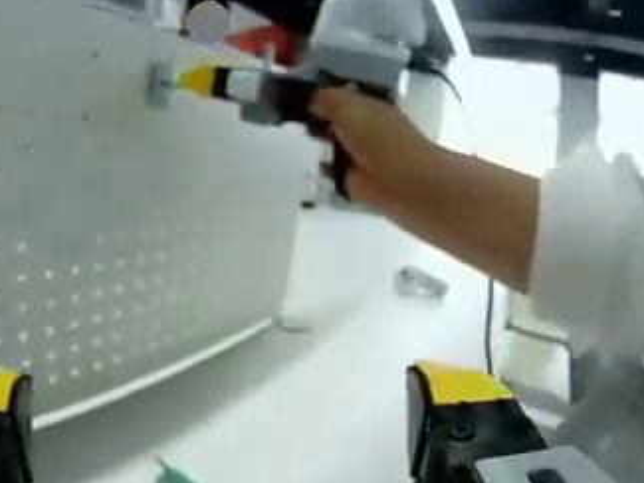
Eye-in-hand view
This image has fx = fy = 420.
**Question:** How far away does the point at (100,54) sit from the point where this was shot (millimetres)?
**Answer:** 272 millimetres

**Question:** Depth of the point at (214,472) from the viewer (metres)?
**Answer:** 0.319 metres

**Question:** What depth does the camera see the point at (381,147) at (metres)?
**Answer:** 0.254 metres

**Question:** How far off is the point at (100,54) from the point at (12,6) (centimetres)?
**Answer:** 8.7 centimetres

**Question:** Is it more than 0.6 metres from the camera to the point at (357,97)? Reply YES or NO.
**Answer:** NO

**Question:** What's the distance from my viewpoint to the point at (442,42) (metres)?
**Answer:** 4.940 metres

